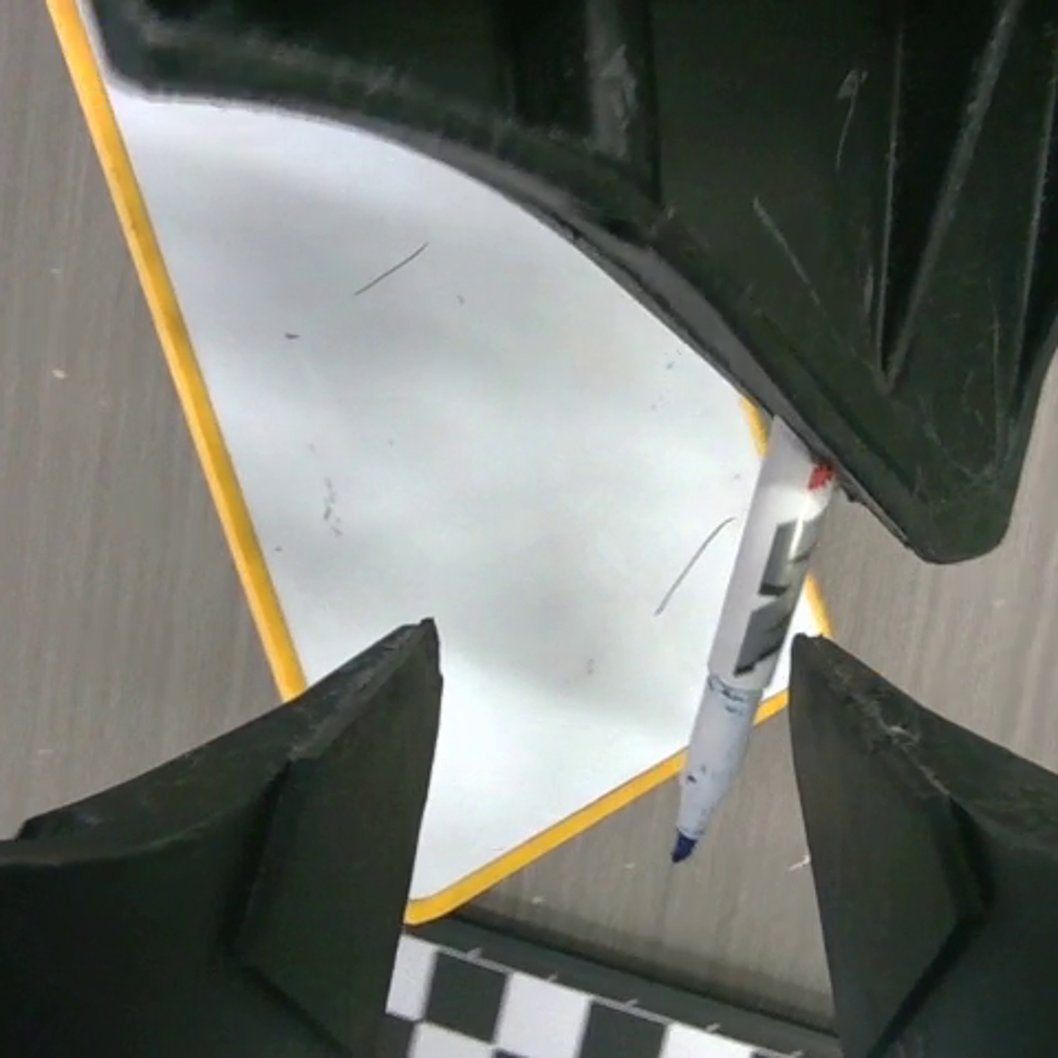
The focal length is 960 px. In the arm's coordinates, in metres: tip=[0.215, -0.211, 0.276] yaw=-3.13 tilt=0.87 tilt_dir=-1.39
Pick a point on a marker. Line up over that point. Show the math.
Marker: at (746, 638)
Going straight down, the gripper lands at: (726, 573)
Offset right in the picture ≈ 0.022 m
Offset up in the picture ≈ 0.004 m
Picture right, in the arm's axes = (cos(yaw), sin(yaw)) = (cos(-3.13), sin(-3.13)) = (-1.000, -0.012)
Picture up, in the arm's axes = (-sin(yaw), cos(yaw)) = (0.012, -1.000)
Move = offset right × picture right + offset up × picture up = 0.022 × (-1.000, -0.012) + 0.004 × (0.012, -1.000) = (-0.022, -0.004) m
Target = tip + move = (0.215, -0.211) + (-0.022, -0.004) = (0.193, -0.215) m
Distance to move = √((-0.022)² + (-0.004)²) = 0.022 m
Lined up before moving (within 0.02 m)? 0.022 ≥ 0.02, so no
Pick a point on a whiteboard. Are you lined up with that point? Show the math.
Whiteboard: at (441, 419)
Going straight down, the gripper lands at: (726, 573)
Offset right in the picture ≈ -0.079 m
Offset up in the picture ≈ 0.051 m
Picture right, in the arm's axes = (cos(yaw), sin(yaw)) = (cos(-3.13), sin(-3.13)) = (-1.000, -0.012)
Picture up, in the arm's axes = (-sin(yaw), cos(yaw)) = (0.012, -1.000)
Move = offset right × picture right + offset up × picture up = -0.079 × (-1.000, -0.012) + 0.051 × (0.012, -1.000) = (0.080, -0.050) m
Target = tip + move = (0.215, -0.211) + (0.080, -0.050) = (0.295, -0.261) m
Distance to move = √(0.080² + (-0.050)²) = 0.094 m
Lined up (within 0.02 m)? 0.094 ≥ 0.02, so no
